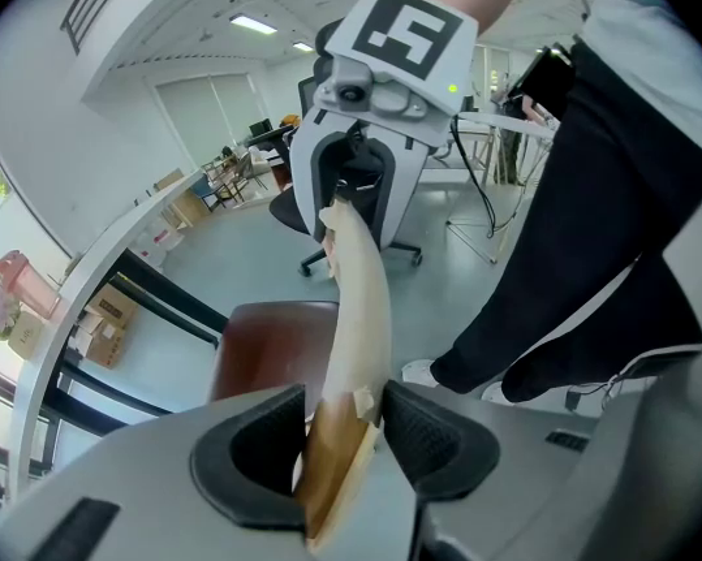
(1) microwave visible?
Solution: No
